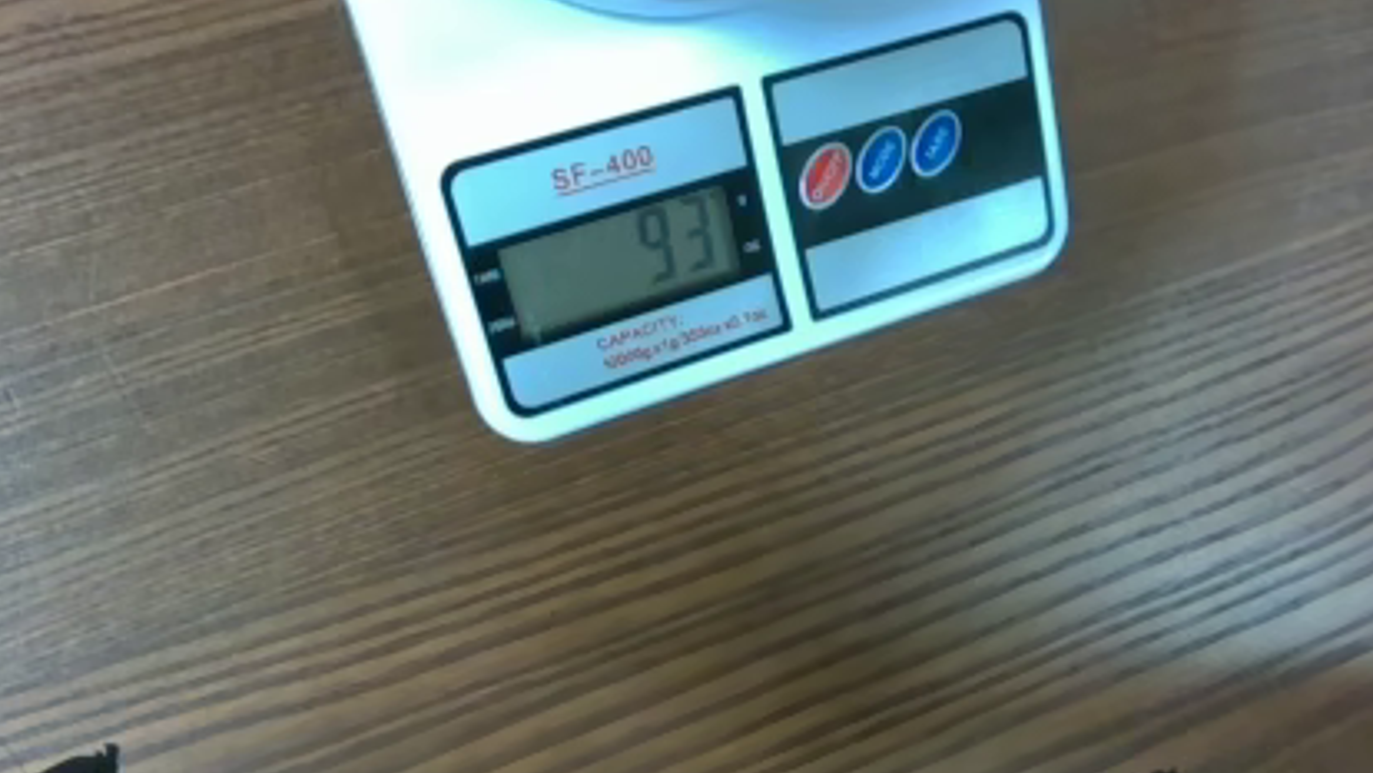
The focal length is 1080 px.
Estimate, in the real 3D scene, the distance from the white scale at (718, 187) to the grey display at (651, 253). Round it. Just about 2 centimetres.
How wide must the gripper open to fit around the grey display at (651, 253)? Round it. About 2 centimetres across.
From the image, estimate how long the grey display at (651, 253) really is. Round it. Roughly 5 centimetres.
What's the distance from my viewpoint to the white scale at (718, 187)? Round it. Roughly 24 centimetres.
